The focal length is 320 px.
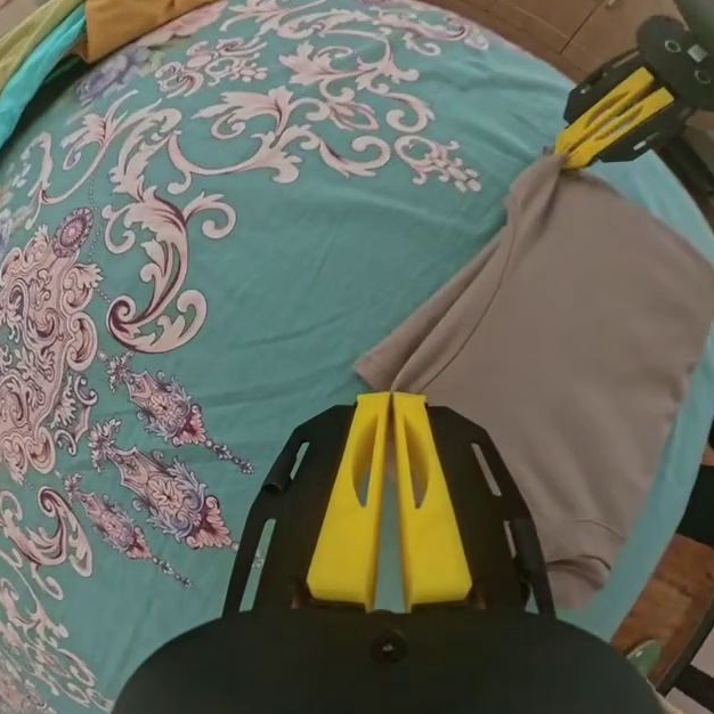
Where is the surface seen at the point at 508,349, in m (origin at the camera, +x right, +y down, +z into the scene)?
(0.108, -0.007, 0.215)

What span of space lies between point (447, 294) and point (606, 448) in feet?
0.594

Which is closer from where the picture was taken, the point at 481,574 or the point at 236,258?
the point at 481,574

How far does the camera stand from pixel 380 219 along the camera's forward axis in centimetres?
23.2

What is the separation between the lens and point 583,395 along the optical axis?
21.0 cm

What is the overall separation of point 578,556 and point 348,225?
0.316 m

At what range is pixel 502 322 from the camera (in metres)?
0.218

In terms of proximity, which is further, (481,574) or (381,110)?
(381,110)

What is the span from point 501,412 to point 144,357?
10.19 inches

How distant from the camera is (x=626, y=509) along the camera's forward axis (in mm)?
196

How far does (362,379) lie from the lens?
213mm

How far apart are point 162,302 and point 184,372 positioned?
55 mm

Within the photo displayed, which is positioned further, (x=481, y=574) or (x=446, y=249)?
(x=446, y=249)

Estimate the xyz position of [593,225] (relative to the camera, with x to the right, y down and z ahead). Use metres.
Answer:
(0.215, -0.132, 0.237)

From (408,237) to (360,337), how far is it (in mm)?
84

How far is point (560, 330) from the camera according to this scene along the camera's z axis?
21.6 cm

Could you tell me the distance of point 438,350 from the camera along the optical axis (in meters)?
0.213

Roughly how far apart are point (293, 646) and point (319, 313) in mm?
194

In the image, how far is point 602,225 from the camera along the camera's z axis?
0.240 metres

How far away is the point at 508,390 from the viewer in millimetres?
211

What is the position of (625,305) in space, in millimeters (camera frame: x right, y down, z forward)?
(234, -54, 221)
